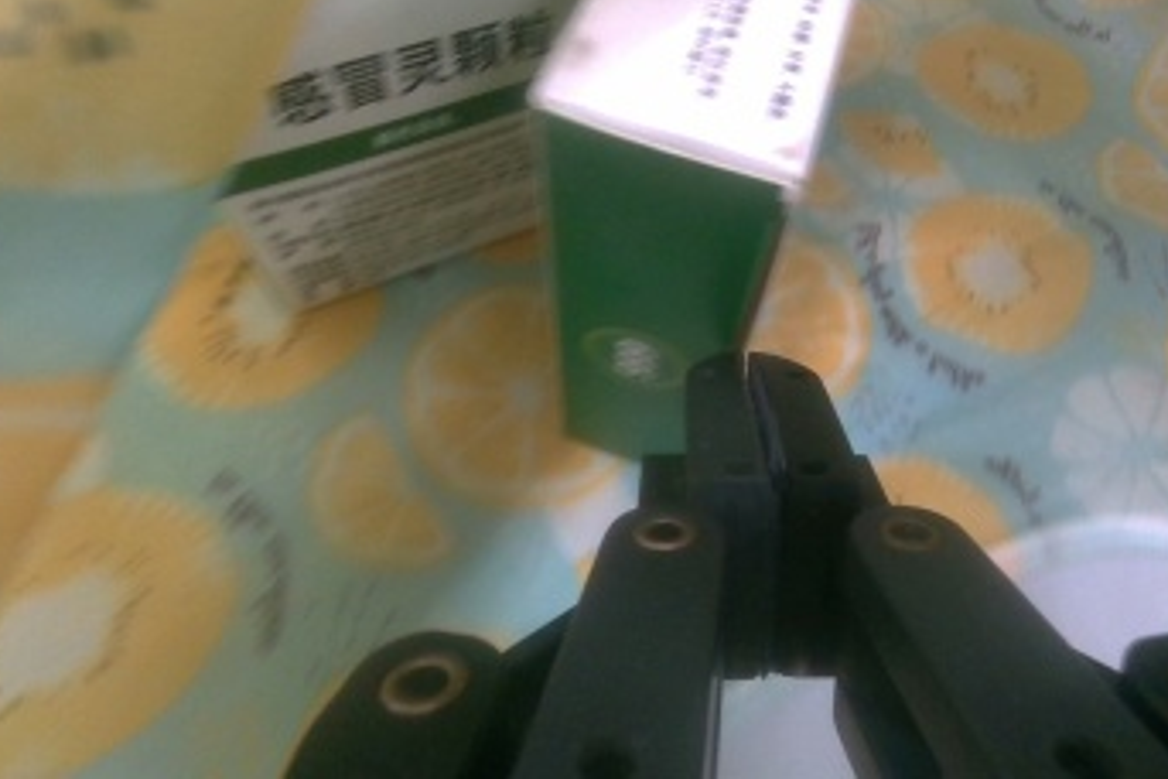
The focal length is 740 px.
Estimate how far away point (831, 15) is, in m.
0.083
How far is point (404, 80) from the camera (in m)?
0.122
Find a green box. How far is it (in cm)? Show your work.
Position in the image: (681, 90)
Endpoints: (544, 157), (782, 218)
Size in pixels = sqrt((782 - 544)^2 + (218 - 157)^2) = 246 px
Actual size ≈ 2.7 cm
Distance from the camera = focal length * actual size / size in pixels = 740 * 2.7 / 246 = 8.1 cm
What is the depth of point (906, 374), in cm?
16.9
